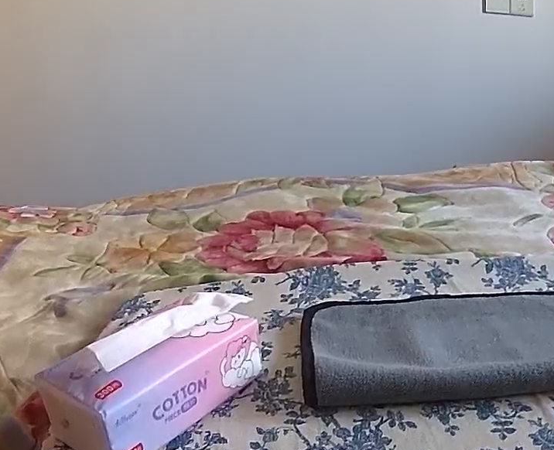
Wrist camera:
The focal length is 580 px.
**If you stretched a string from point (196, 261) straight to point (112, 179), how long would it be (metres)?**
1.16 m

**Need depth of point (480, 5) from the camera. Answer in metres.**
1.66 m

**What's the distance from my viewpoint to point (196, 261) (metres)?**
0.79 m

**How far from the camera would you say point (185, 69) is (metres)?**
1.74 m

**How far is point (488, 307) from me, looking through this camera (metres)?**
0.53 m

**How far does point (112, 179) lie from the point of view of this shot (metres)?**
1.85 m

